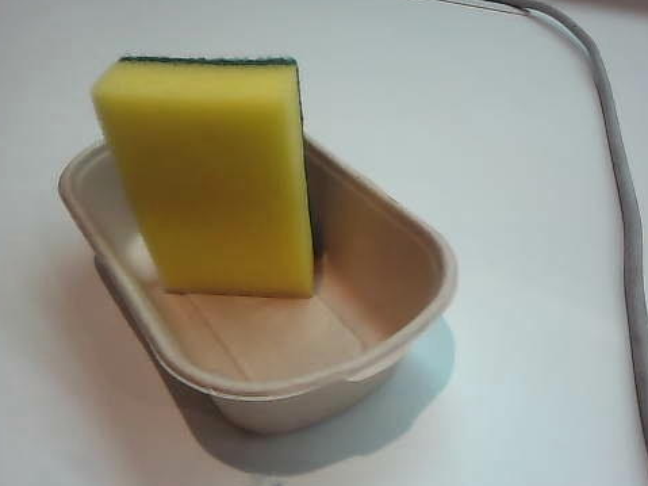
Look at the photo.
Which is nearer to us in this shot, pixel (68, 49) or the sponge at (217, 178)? the sponge at (217, 178)
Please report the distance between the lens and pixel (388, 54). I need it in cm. 49.1 cm or so.
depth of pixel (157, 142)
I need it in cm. I'd estimate 22.6 cm.
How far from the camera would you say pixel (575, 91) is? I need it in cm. It's 42.9 cm away.
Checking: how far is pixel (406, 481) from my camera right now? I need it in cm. Approximately 21.0 cm.
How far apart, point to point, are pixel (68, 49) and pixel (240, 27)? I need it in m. That's roughly 0.147 m.
